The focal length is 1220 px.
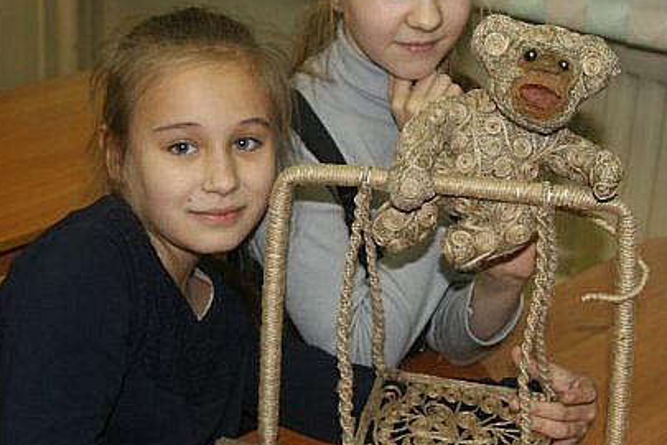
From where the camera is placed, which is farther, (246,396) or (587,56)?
(246,396)

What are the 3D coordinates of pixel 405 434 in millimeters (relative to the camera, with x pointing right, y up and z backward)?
(59, -171, -997)

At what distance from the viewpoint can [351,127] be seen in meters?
1.28

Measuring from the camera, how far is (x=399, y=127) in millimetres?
1248

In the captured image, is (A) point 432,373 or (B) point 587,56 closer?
(B) point 587,56

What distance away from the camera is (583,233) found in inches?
82.3

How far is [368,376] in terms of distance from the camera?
116 cm

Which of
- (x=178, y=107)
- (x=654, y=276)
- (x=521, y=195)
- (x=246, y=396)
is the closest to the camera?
(x=521, y=195)

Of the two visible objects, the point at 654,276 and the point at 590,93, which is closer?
the point at 590,93

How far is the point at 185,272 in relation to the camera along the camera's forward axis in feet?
3.88

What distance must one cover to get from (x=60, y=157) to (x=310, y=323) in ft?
2.41

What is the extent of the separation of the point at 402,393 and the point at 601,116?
1.10 m

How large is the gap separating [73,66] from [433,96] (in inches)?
79.9

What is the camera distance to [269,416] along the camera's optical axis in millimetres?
985

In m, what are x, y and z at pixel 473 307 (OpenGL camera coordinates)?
(0.14, -0.08, -1.21)

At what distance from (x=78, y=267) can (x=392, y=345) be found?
0.35 meters

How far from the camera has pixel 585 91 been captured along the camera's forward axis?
92 cm

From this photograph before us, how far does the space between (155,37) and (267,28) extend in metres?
0.19

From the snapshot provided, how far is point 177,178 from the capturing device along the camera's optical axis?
105 centimetres

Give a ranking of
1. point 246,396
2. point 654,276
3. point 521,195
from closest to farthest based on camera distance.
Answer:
point 521,195
point 246,396
point 654,276

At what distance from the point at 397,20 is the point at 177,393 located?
0.42 meters

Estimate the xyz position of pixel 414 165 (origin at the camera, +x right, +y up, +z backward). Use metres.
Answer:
(0.06, 0.04, -0.89)

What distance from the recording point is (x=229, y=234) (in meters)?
1.08
